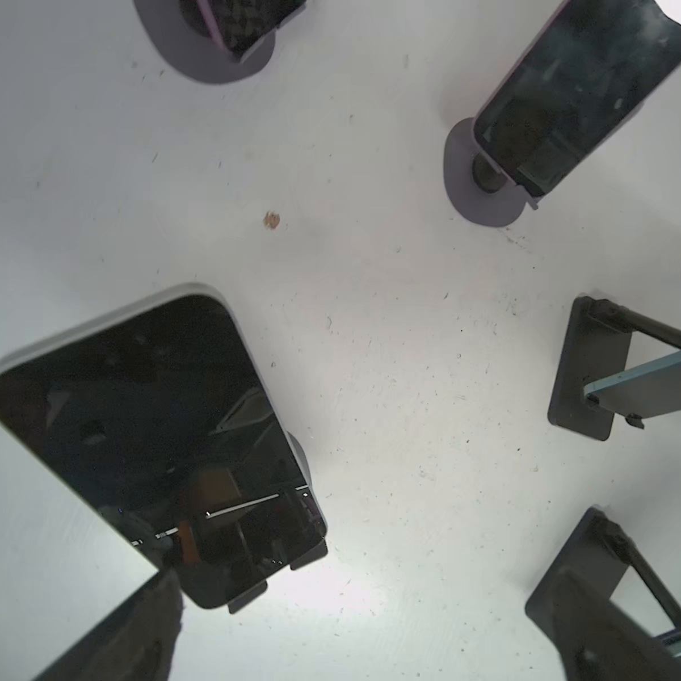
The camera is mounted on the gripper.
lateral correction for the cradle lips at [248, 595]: left
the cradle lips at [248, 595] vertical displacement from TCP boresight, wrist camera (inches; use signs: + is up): -3.7
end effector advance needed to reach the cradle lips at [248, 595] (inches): 2.5
